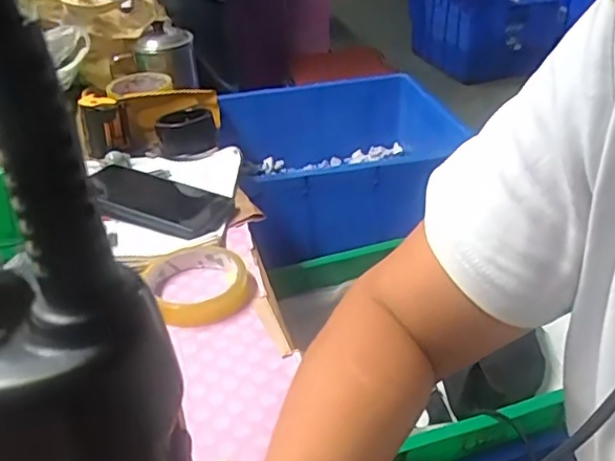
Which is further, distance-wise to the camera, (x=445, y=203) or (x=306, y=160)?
(x=306, y=160)

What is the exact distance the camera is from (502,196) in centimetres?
29.8

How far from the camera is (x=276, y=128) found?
4.966 feet

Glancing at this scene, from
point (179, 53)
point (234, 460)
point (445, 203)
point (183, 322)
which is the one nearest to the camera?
point (445, 203)

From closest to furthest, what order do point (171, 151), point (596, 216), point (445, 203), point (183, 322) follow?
1. point (596, 216)
2. point (445, 203)
3. point (183, 322)
4. point (171, 151)

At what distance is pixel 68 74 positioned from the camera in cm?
79.3

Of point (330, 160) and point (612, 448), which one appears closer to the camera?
point (612, 448)

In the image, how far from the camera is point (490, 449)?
0.758m

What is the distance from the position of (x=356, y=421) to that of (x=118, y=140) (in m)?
0.613

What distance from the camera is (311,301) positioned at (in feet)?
3.278

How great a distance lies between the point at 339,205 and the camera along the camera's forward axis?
43.51 inches

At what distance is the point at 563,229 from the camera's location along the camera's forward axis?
11.01 inches

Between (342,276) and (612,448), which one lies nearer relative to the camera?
(612,448)

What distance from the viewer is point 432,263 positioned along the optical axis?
0.349 metres

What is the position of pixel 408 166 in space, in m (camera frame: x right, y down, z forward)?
(0.185, -0.119, 1.153)

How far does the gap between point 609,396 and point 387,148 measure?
140.1 centimetres

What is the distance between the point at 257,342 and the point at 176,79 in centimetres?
62.3

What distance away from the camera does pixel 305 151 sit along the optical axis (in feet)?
5.113

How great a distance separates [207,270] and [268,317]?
9.3 centimetres

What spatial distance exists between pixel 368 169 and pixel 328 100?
1.593 feet

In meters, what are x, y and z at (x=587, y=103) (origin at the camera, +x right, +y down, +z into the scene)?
(0.110, -0.050, 0.248)

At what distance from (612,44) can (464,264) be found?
12.2 cm

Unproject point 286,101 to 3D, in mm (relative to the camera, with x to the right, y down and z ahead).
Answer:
(-51, -316, 1518)
